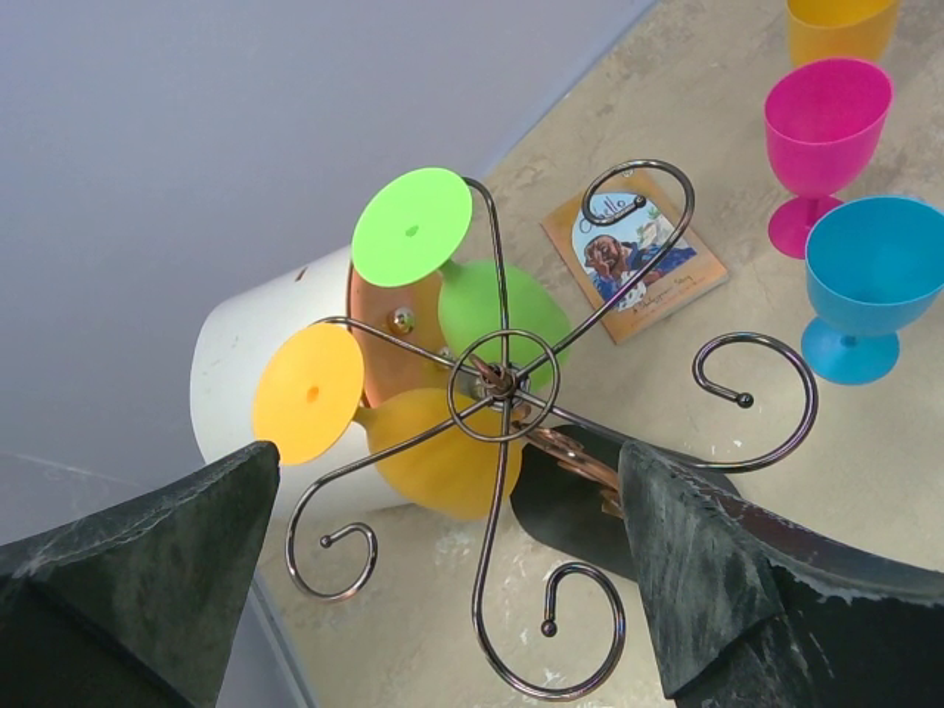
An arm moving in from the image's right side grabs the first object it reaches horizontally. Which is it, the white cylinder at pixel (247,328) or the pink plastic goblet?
The pink plastic goblet
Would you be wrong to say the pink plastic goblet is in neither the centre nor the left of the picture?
No
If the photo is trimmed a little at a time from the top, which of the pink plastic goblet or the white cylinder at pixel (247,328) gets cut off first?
The pink plastic goblet
